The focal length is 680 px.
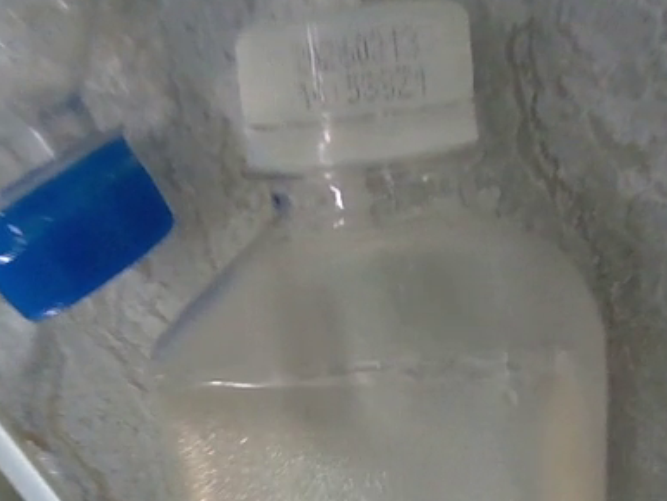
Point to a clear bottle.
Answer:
[382,418]

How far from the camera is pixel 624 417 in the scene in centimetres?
12.5

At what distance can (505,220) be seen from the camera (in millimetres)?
118

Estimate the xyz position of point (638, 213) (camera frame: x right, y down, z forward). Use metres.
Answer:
(0.052, -0.006, 0.115)

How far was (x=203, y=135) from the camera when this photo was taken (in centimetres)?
12.4

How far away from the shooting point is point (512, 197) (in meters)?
0.118

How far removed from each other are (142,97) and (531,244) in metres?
0.074

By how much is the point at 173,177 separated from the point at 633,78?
8.1 cm

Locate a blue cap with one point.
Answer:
(68,228)

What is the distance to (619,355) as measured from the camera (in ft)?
0.401

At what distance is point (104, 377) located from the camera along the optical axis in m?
0.141

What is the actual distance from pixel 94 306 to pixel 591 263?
0.316 feet

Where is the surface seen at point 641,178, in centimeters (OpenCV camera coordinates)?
(5.2, -1.2, 11.4)

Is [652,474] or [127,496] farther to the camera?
[127,496]

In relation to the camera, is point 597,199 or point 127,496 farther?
point 127,496

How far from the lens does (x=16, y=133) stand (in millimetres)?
129

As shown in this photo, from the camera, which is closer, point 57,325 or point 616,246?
point 616,246

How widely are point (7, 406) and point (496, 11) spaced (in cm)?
12.7

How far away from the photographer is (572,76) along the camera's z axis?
0.368ft
